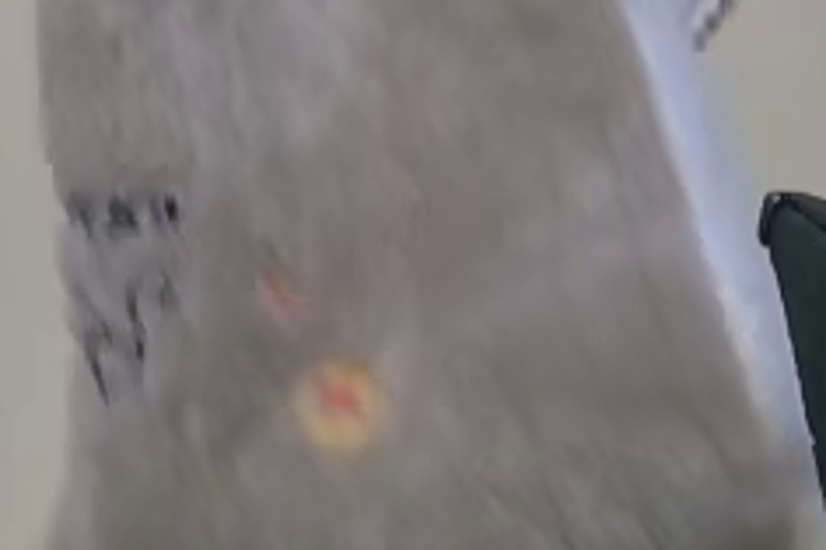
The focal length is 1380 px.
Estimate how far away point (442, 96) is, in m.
0.291
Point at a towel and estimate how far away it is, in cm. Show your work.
Location: (435, 348)
Endpoints: (40, 60), (694, 56)
Size in pixels = √((694 − 40)² + (60 − 56)²) = 654 px
Real size ≈ 14.1 cm
Depth = focal length × real size ÷ size in pixels = 1380 × 14.1 ÷ 654 = 29.8 cm
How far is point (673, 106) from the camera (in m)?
0.284
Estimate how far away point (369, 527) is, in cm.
26.0
